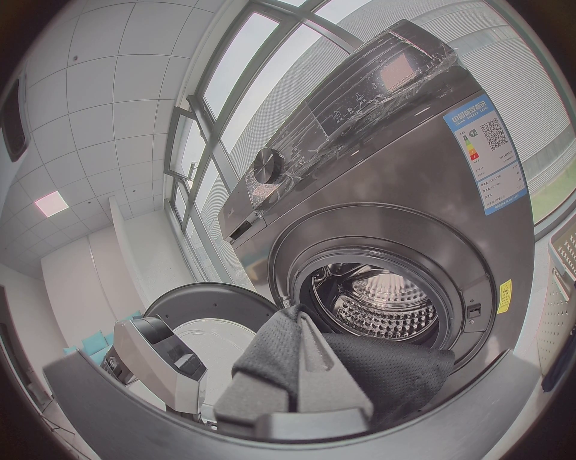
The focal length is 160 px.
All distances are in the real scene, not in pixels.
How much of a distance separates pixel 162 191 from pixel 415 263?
420.3cm

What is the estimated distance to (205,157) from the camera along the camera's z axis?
1.730 meters

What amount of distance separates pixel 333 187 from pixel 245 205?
0.629 ft

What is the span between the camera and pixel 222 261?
2.472 m

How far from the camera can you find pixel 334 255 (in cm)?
23.4

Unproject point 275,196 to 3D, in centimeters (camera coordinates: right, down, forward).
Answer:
(-2.3, -5.5, 25.8)

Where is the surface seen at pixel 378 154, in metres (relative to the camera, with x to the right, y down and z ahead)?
(0.097, -0.083, 0.145)

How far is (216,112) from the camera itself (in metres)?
1.418

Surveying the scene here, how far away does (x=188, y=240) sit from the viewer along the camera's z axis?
3.310m

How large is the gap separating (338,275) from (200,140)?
7.246 feet

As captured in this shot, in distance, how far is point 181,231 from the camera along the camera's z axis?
10.777 ft

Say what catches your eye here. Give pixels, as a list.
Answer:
- cloth (389, 371)

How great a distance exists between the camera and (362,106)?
129 millimetres

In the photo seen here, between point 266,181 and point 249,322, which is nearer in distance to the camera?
point 266,181

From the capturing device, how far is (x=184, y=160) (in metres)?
2.203

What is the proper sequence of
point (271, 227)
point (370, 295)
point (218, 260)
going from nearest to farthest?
1. point (271, 227)
2. point (370, 295)
3. point (218, 260)

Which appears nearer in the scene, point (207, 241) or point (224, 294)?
point (224, 294)

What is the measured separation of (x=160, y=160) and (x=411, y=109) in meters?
3.381
